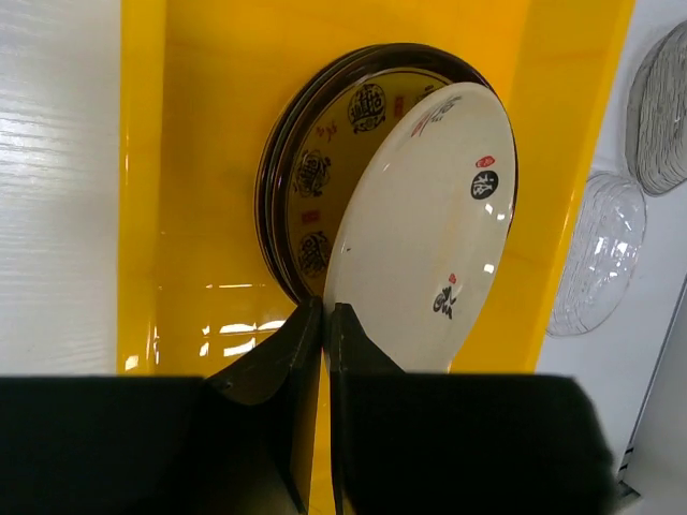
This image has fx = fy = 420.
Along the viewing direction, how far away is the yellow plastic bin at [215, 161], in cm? 20.1 cm.
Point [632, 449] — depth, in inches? 25.4 in.
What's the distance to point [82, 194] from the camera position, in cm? 17.7 cm.
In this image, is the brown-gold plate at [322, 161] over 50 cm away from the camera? No.
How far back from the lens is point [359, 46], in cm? 22.0 cm.
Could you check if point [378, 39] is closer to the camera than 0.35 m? Yes.
